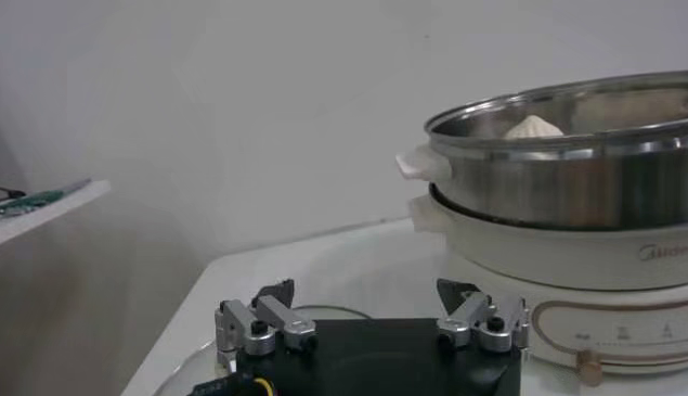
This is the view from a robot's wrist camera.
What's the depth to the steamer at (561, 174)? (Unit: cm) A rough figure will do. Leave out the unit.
25
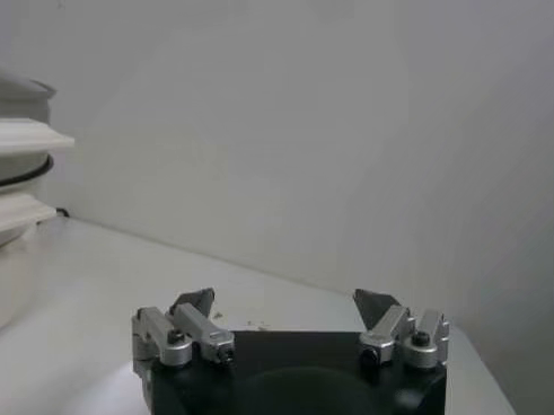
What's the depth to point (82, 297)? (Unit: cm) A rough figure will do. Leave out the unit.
42
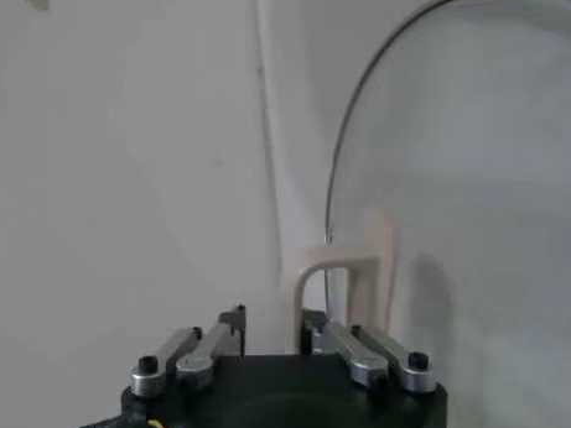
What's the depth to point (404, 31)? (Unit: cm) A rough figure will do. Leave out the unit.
22
